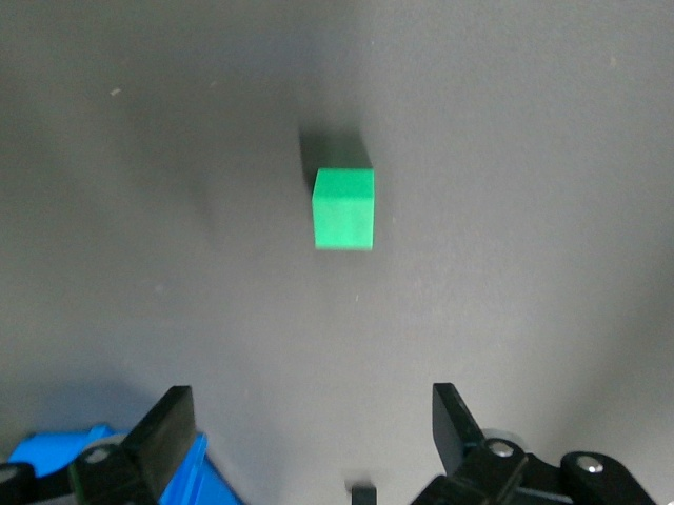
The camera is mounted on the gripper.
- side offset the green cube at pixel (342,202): 1.2 cm right
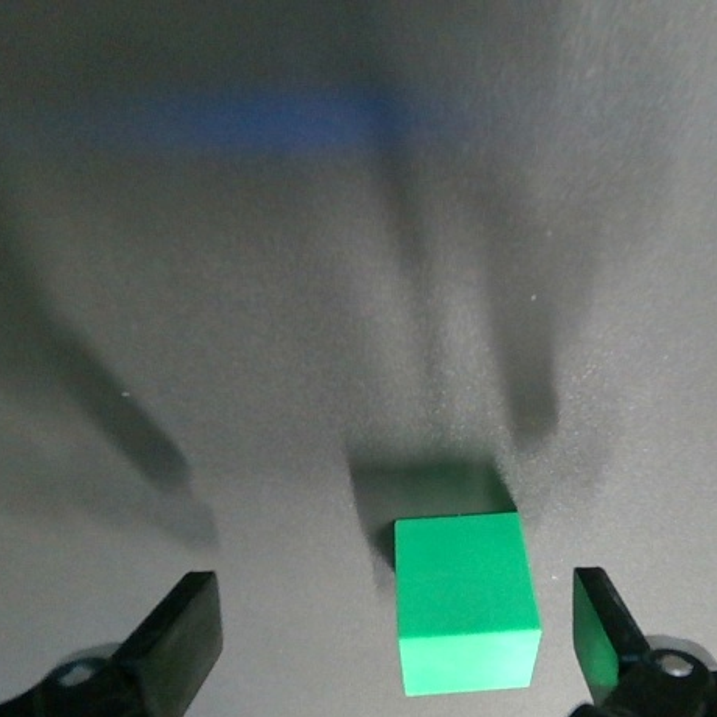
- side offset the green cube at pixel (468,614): 1.8 cm right
